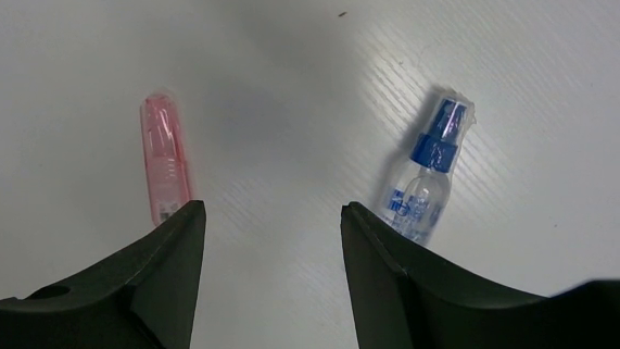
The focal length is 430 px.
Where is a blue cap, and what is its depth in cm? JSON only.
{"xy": [435, 149], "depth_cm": 23.0}
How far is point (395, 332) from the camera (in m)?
0.084
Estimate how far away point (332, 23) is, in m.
0.243
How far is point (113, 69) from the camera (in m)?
0.264
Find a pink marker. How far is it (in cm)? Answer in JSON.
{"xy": [165, 159], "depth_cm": 26.4}
